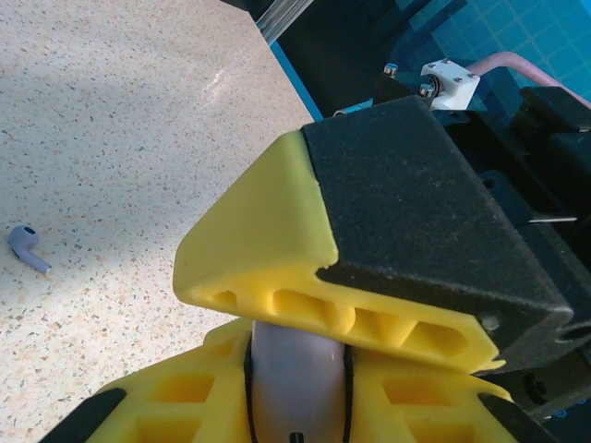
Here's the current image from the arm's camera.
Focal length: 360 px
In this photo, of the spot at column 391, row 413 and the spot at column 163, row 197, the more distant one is the spot at column 163, row 197.
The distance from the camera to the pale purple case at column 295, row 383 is 69 millimetres.
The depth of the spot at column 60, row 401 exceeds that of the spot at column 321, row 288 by 148 millimetres.
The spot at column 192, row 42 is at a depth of 489 millimetres.
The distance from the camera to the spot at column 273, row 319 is 66 millimetres.
